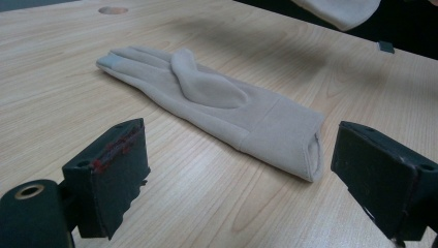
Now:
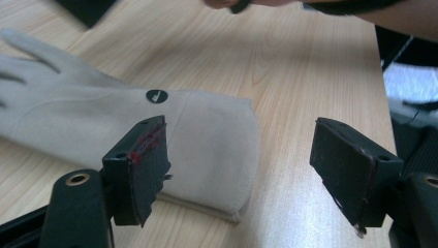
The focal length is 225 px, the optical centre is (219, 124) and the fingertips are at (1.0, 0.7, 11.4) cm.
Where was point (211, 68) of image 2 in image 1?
[291, 78]
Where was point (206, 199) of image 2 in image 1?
[281, 164]
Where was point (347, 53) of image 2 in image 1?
[423, 90]
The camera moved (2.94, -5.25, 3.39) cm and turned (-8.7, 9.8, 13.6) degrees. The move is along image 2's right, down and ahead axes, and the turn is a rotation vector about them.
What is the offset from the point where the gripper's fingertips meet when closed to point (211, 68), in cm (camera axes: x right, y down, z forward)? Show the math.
In image 1: (291, 78)
Lens distortion: small
Without the rotation = (291, 78) rotated by (8.7, -9.8, -13.6) degrees = (236, 32)
Disparity in y = 32 - 68 = -36 px
Pixels from centre = 32 - 124 = -92 px
Depth = (focal length × move down - pixels from centre × move ahead) / disparity = (225 × (-5.25) - (-92) × 3.39) / (-36) = (-1181.25 - (-311.88)) / (-36) = -869.37 / (-36) = 24.1 cm
Right of the camera = (x - centre x) × depth / focal length = (211 - 219) × 24.1 / 225 = -0.9 cm
Down from the camera = (y - centre y) × depth / focal length = (68 - 124) × 24.1 / 225 = -6.0 cm
Offset = (right, down, depth) - fingertips = (-0.9, -6.0, 24.1) - (1.0, 0.7, 11.4) = (-1.9, -6.7, 12.7) cm
Between the fingers? no
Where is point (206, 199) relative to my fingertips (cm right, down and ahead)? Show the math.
In image 1: (281, 164)
Lens distortion: small
Without the rotation = (281, 164) rotated by (8.7, -9.8, -13.6) degrees = (244, 118)
Disparity in y = 118 - 199 = -81 px
Pixels from centre = 118 - 124 = -6 px
Depth = (focal length × move down - pixels from centre × move ahead) / disparity = (225 × (-5.25) - (-6) × 3.39) / (-81) = (-1181.25 - (-20.34)) / (-81) = -1160.91 / (-81) = 14.3 cm
Right of the camera = (x - centre x) × depth / focal length = (206 - 219) × 14.3 / 225 = -0.8 cm
Down from the camera = (y - centre y) × depth / focal length = (199 - 124) × 14.3 / 225 = 4.8 cm
Offset = (right, down, depth) - fingertips = (-0.8, 4.8, 14.3) - (1.0, 0.7, 11.4) = (-1.8, 4.1, 2.9) cm
Between the fingers? no
